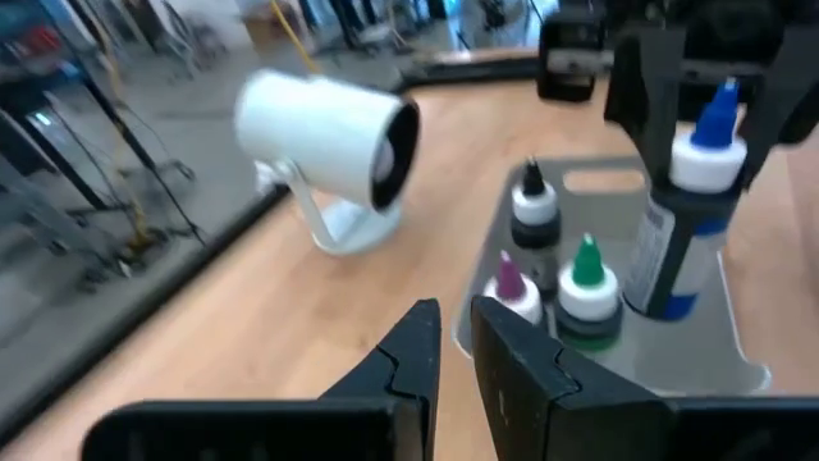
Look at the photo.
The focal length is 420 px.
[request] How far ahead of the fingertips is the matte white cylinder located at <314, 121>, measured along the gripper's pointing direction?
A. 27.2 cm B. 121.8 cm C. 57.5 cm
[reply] A. 27.2 cm
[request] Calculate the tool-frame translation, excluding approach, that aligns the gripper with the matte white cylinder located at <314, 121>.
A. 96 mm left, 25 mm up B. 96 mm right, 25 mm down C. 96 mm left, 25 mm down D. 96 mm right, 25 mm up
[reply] A. 96 mm left, 25 mm up
